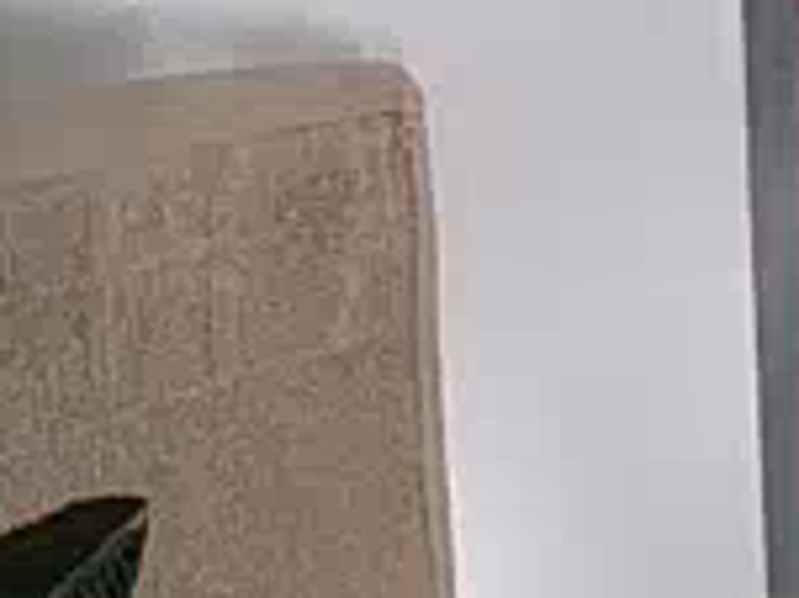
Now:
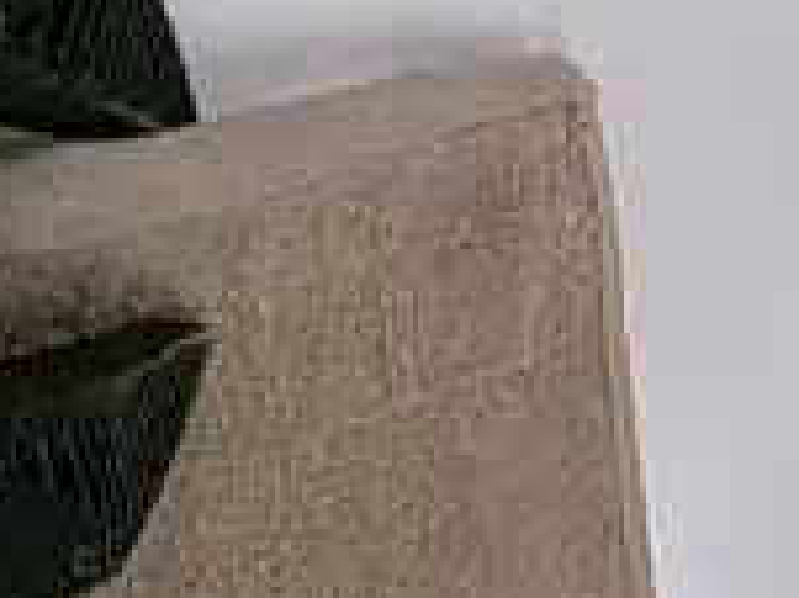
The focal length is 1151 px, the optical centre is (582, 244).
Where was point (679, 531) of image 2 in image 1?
[485, 495]
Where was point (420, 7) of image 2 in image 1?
[264, 3]
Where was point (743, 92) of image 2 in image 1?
[571, 95]
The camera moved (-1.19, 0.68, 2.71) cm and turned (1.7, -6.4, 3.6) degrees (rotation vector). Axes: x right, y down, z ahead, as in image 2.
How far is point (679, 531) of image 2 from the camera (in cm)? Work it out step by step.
In image 1: (485, 495)
Lens distortion: small
Without the rotation = (485, 495) rotated by (-1.7, 6.4, -3.6) degrees = (631, 532)
Parallax in x = 631 − 679 = -48 px
Pixels from centre = 631 − 582 = 49 px
Depth = (focal length × move right − pixels from centre × move ahead) / parallax = (1151 × (-1.19) − 49 × 2.71) / (-48) = (-1369.69 − 132.79) / (-48) = -1502.48 / (-48) = 31.3 cm
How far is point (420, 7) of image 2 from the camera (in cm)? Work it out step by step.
In image 1: (264, 3)
Lens distortion: small
Without the rotation = (264, 3) rotated by (-1.7, 6.4, -3.6) degrees = (387, 60)
Parallax in y = 60 − 7 = 53 px
Pixels from centre = 60 − 244 = -184 px
Depth = (focal length × move down − pixels from centre × move ahead) / parallax = (1151 × 0.68 − (-184) × 2.71) / 53 = (782.68 − (-498.64)) / 53 = 1281.32 / 53 = 24.2 cm
